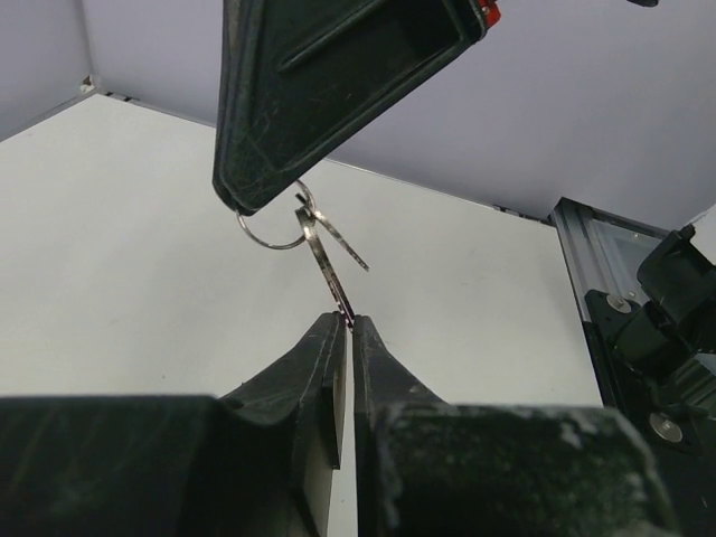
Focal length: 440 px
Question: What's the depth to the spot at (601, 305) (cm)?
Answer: Roughly 51.2 cm.

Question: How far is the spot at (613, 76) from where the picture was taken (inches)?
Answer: Roughly 21.9 in.

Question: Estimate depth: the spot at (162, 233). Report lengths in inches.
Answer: Roughly 17.5 in.

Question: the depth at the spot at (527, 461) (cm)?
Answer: Roughly 3.1 cm.

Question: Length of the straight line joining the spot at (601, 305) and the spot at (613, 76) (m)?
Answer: Roughly 0.297 m.

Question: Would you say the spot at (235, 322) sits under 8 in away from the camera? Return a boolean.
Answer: False

